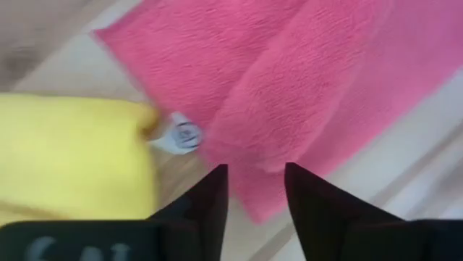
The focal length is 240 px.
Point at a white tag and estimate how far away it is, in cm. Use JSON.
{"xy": [179, 141], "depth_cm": 13.4}
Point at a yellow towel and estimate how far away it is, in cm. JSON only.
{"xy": [77, 170], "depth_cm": 12.2}
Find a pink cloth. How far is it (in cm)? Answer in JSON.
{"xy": [293, 75], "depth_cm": 15.1}
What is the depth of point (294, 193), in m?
0.091
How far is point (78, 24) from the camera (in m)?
0.128
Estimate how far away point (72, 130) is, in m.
0.118
